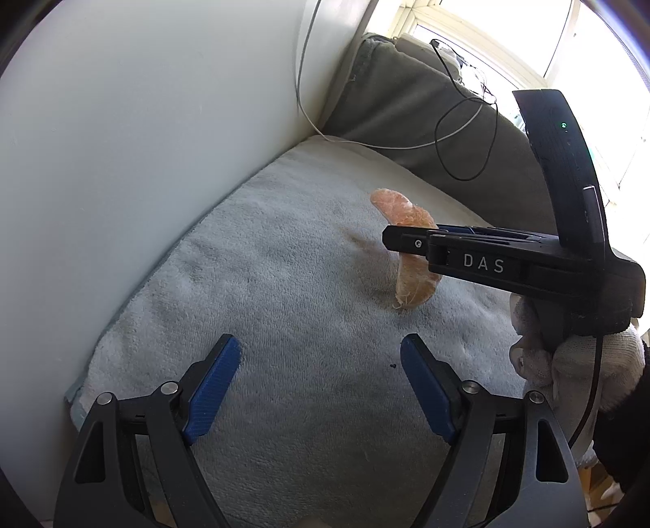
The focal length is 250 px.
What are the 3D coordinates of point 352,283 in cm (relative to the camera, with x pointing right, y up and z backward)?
(2.2, -0.9, -17.1)

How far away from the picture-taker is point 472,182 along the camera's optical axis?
0.37 m

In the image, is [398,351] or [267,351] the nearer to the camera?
[267,351]

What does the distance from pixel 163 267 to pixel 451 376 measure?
0.16 m

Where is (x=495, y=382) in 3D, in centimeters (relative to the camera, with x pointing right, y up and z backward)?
(14.2, -9.1, -15.0)

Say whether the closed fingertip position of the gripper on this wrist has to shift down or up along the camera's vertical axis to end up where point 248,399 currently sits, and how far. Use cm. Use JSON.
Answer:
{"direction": "down", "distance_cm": 2.4}

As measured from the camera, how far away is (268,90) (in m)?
0.17

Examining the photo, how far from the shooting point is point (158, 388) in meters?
0.07

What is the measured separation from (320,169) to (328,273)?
159mm

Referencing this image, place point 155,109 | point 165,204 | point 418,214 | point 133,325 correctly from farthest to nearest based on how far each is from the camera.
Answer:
1. point 418,214
2. point 165,204
3. point 133,325
4. point 155,109

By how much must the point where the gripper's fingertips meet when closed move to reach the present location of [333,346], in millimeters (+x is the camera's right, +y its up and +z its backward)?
(7, -7, -2)

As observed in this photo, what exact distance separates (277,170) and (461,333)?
0.23 meters

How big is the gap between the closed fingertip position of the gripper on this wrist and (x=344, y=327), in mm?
19

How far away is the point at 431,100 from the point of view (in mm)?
304

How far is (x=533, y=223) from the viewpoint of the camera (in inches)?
14.61

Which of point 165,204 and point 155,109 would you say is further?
point 165,204

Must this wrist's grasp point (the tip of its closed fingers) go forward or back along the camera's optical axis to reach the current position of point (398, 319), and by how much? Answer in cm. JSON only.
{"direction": "forward", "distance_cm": 3.2}

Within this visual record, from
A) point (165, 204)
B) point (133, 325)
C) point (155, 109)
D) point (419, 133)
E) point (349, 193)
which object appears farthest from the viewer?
point (419, 133)

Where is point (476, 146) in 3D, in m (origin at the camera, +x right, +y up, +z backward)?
(0.268, 0.213, -0.327)

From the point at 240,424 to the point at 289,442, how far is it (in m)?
0.02

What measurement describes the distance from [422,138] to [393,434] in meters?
0.42

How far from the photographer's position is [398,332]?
15.5 cm

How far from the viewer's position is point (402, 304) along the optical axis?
16.7 centimetres

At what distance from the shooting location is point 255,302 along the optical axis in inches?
5.33

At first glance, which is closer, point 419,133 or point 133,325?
point 133,325

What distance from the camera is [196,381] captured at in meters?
0.07

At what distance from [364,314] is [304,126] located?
0.28m
